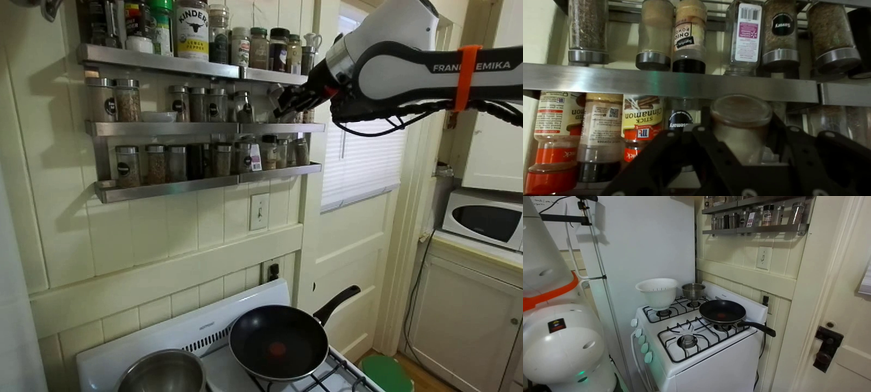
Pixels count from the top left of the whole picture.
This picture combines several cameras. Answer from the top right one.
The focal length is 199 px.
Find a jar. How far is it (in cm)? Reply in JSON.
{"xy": [740, 144], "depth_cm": 14.2}
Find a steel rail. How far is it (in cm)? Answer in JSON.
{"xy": [669, 83], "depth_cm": 19.5}
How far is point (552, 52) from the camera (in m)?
0.26
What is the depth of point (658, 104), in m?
0.22
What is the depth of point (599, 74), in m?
0.19
